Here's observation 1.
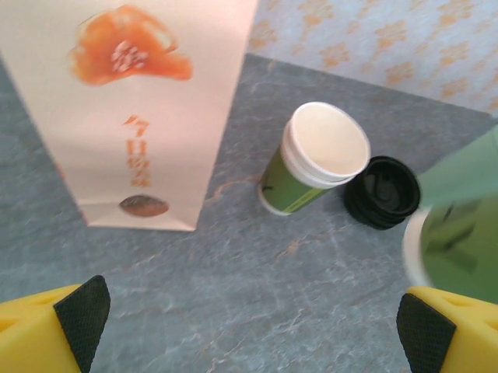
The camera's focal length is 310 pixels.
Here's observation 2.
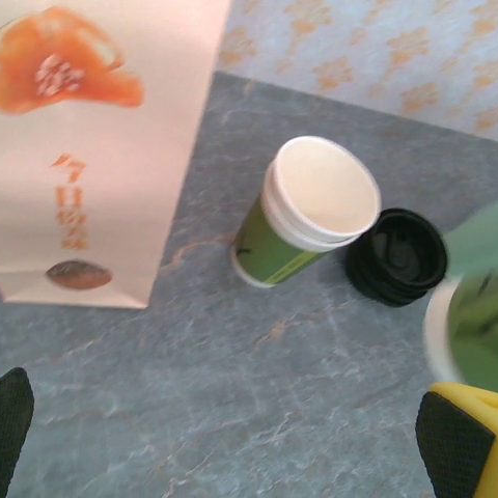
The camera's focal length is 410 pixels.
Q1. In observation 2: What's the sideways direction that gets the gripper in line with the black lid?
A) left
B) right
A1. B

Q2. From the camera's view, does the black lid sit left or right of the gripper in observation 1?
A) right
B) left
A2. A

